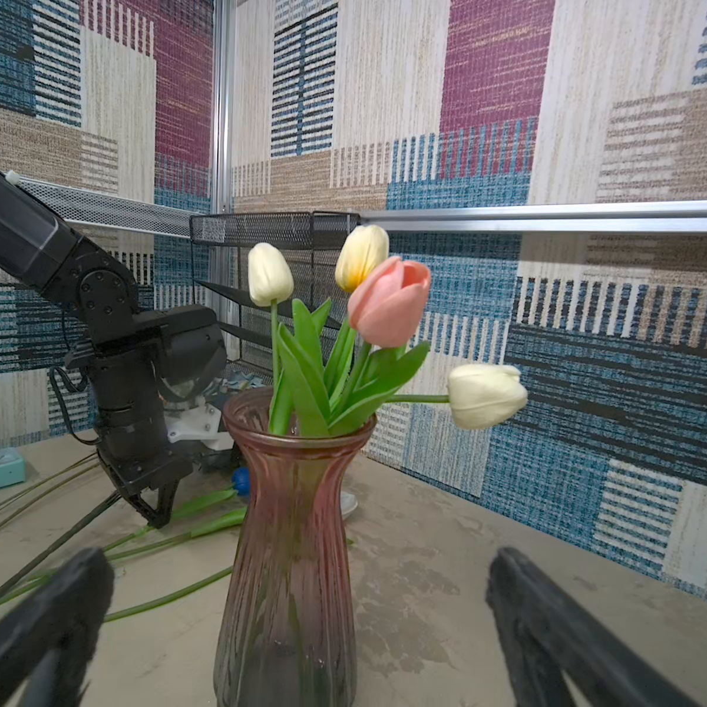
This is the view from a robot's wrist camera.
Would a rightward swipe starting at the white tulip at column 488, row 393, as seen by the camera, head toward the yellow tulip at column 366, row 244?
no
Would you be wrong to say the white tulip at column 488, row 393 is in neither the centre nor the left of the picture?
no
